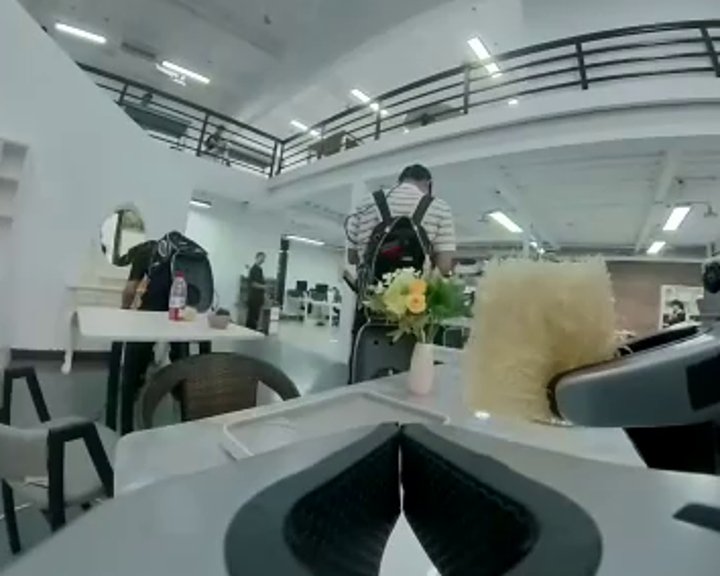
From where the picture was taken, the point at column 145, row 167 is about 269 cm away.
The front-to-back separation from the point at column 519, row 306 back to the point at column 324, row 180 is 424 cm.
Along the camera's viewing axis, the point at column 393, row 442 is 10 cm out.
In this image, the depth of the point at column 444, row 84 is roughly 316 cm.
By my estimate, the point at column 228, row 25 is 411 cm from the camera.
distance from the point at column 605, row 131 to the point at column 324, row 180 is roughly 356 cm
The point at column 605, row 131 sits 197 cm from the camera.
From the point at column 145, row 167 to the point at column 444, row 84 it is 341 cm.
